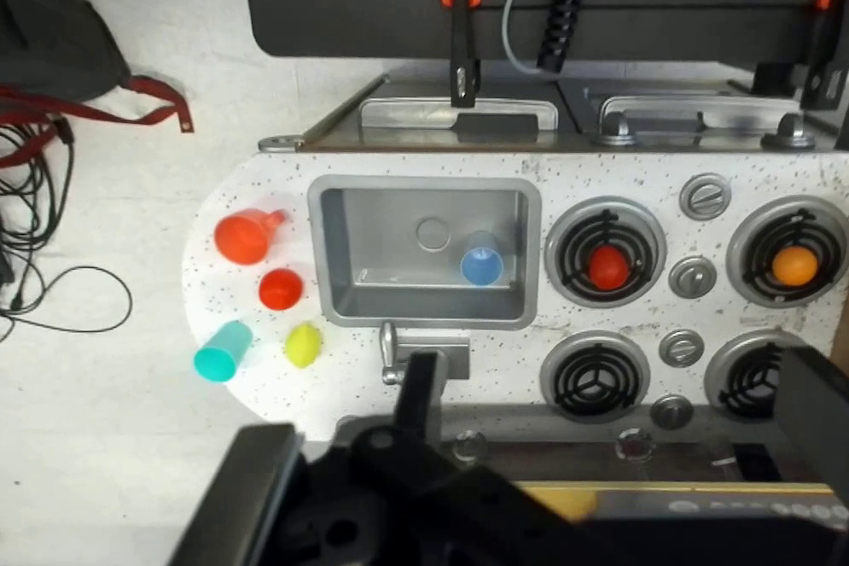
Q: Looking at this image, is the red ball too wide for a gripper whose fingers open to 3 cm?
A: yes
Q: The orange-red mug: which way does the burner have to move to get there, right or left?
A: left
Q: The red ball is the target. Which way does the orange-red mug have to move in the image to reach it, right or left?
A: right
